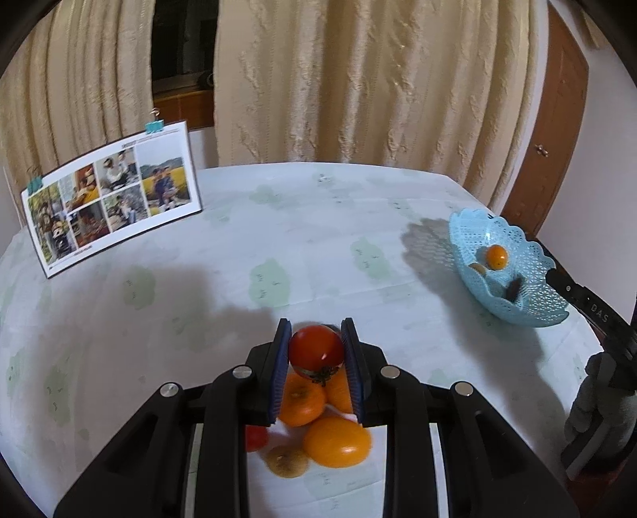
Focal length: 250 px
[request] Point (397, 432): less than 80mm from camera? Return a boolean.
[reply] True
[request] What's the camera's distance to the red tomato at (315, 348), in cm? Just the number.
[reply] 10.3
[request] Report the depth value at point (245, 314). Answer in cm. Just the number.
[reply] 21.7
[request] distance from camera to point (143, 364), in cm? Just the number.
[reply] 16.0
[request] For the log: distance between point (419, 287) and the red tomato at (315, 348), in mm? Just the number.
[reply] 197
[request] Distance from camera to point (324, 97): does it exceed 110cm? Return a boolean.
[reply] False
